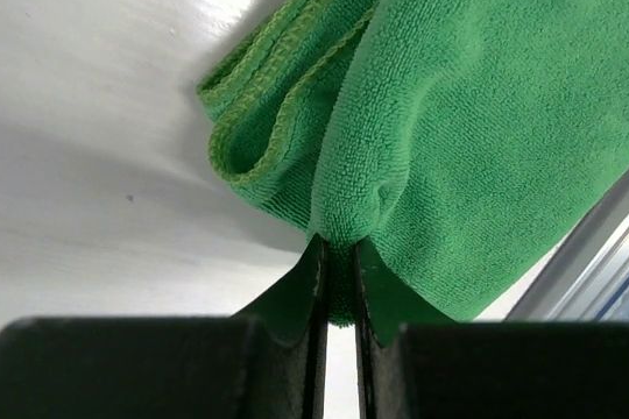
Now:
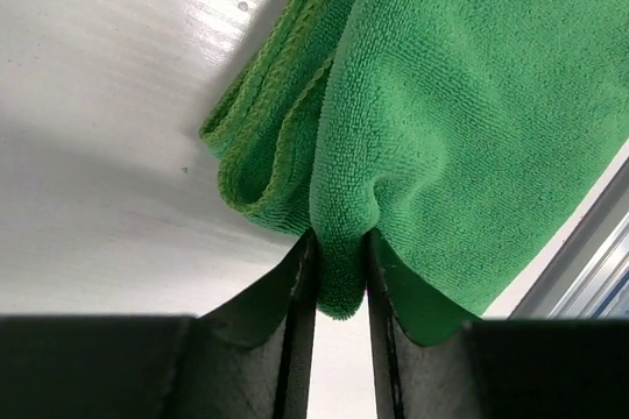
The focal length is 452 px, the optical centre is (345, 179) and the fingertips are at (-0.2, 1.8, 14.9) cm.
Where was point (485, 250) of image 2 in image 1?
[470, 272]
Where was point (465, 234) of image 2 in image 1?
[454, 254]
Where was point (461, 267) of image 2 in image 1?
[445, 288]
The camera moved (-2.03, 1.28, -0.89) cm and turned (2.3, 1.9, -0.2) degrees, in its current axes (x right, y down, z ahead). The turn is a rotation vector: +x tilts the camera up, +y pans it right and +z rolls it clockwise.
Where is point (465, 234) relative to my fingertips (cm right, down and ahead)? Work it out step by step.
Match in image 1: (454, 254)
Lens distortion: small
Corrected for the turn = (454, 254) rotated by (-2.3, -1.9, 0.2) degrees = (439, 273)
Parallax in y = 273 − 234 = 39 px
Pixels from centre = 273 − 179 = 94 px
Depth = (focal length × move down − pixels from centre × move ahead) / parallax = (452 × 1.28 − 94 × (-0.89)) / 39 = (578.56 − (-83.66)) / 39 = 662.22 / 39 = 17.0 cm
Right of the camera = (x − centre x) × depth / focal length = (465 − 345) × 17.0 / 452 = 4.5 cm
Down from the camera = (y − centre y) × depth / focal length = (234 − 179) × 17.0 / 452 = 2.1 cm
Offset = (right, down, depth) − fingertips = (4.5, 2.1, 17.0) − (-0.2, 1.8, 14.9) = (4.7, 0.3, 2.1) cm
Between the fingers? no
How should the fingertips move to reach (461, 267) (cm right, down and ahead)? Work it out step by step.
Match in image 1: (445, 288)
Lens distortion: small
Corrected for the turn = (445, 288) rotated by (-2.3, -1.9, 0.2) degrees = (430, 307)
Parallax in y = 307 − 267 = 40 px
Pixels from centre = 307 − 179 = 128 px
Depth = (focal length × move down − pixels from centre × move ahead) / parallax = (452 × 1.28 − 128 × (-0.89)) / 40 = (578.56 − (-113.92)) / 40 = 692.48 / 40 = 17.3 cm
Right of the camera = (x − centre x) × depth / focal length = (461 − 345) × 17.3 / 452 = 4.4 cm
Down from the camera = (y − centre y) × depth / focal length = (267 − 179) × 17.3 / 452 = 3.4 cm
Offset = (right, down, depth) − fingertips = (4.4, 3.4, 17.3) − (-0.2, 1.8, 14.9) = (4.6, 1.6, 2.4) cm
Between the fingers? no
